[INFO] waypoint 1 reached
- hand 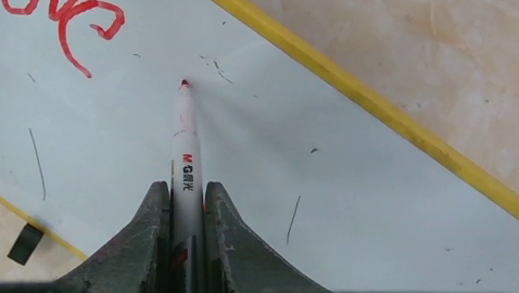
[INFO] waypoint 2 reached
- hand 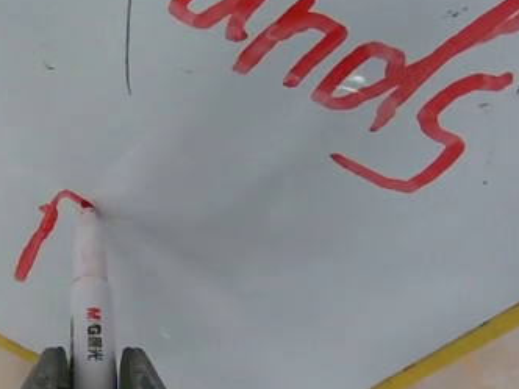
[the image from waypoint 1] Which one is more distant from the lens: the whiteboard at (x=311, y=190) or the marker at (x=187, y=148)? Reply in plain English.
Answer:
Out of the whiteboard at (x=311, y=190) and the marker at (x=187, y=148), the one further from the camera is the whiteboard.
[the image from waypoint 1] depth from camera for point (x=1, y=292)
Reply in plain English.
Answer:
The camera is separated from point (x=1, y=292) by 3.2 cm.
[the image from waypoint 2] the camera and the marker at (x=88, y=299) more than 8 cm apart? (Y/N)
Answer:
Y.
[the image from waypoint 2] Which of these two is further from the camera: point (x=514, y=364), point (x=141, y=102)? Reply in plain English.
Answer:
Of point (x=514, y=364) and point (x=141, y=102), the more remote from the camera is point (x=514, y=364).
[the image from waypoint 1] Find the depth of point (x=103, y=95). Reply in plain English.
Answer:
The camera is separated from point (x=103, y=95) by 20.6 cm.
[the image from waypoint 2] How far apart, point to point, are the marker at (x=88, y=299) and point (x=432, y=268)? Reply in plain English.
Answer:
distance from the marker at (x=88, y=299) to point (x=432, y=268) is roughly 8.4 cm
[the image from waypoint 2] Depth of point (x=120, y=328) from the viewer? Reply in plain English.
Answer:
The camera sees point (x=120, y=328) at a depth of 21.1 cm.
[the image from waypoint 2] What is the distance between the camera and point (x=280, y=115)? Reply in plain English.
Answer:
Point (x=280, y=115) is at a depth of 15.2 cm.
